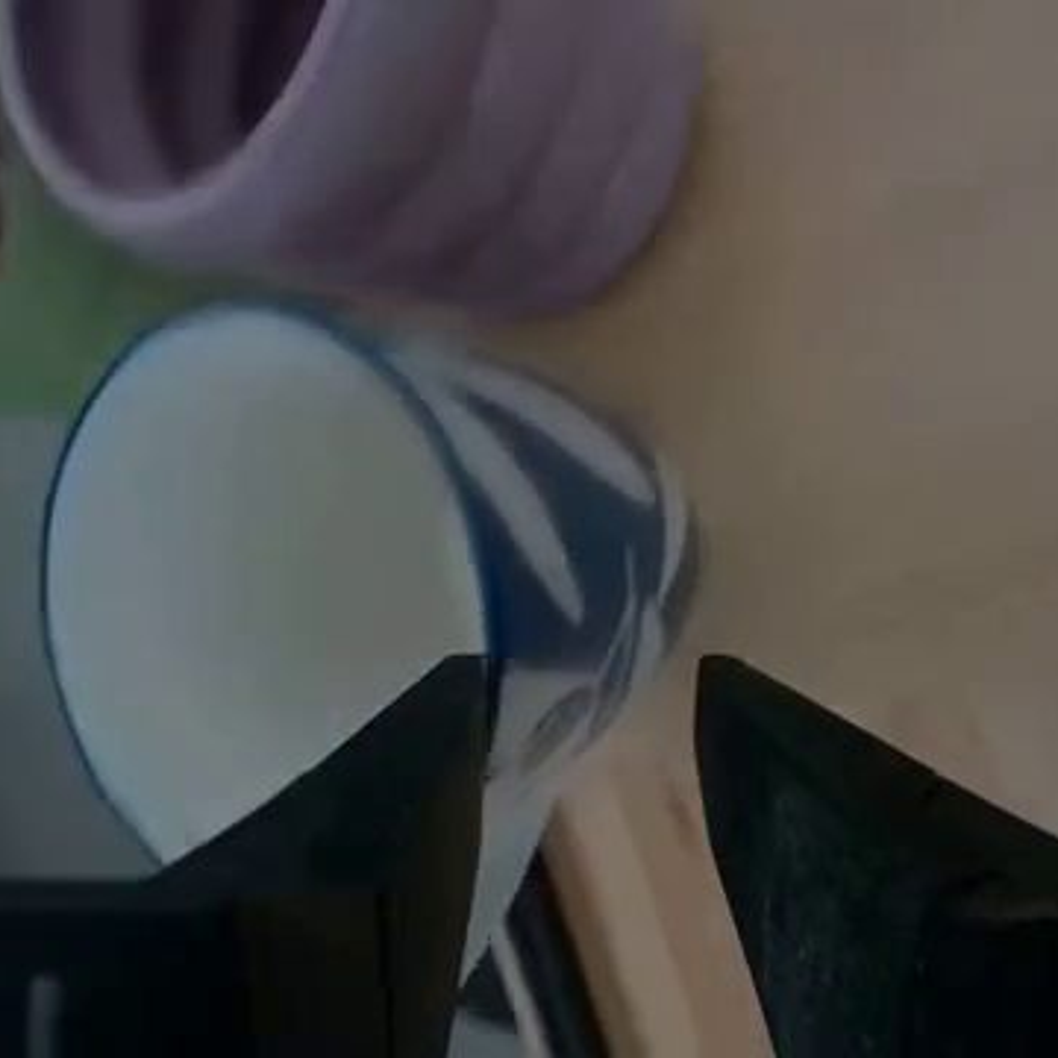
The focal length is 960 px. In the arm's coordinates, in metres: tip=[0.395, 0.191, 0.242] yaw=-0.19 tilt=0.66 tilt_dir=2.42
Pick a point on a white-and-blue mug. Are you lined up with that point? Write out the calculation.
White-and-blue mug: pixel (345, 601)
Going straight down, the gripper lands at: (834, 627)
Gap right in the picture ≈ -0.043 m
Gap up in the picture ≈ 0.010 m
Picture right, in the arm's axes = (cos(yaw), sin(yaw)) = (cos(-0.19), sin(-0.19)) = (0.982, -0.189)
Picture up, in the arm's axes = (-sin(yaw), cos(yaw)) = (0.189, 0.982)
Move = gap right × picture right + gap up × picture up = -0.043 × (0.982, -0.189) + 0.010 × (0.189, 0.982) = (-0.040, 0.018) m
Target = tip + move = (0.395, 0.191) + (-0.040, 0.018) = (0.355, 0.209) m
Distance to move = √((-0.040)² + 0.018²) = 0.044 m
Lined up (within 0.02 m)? 0.044 ≥ 0.02, so no
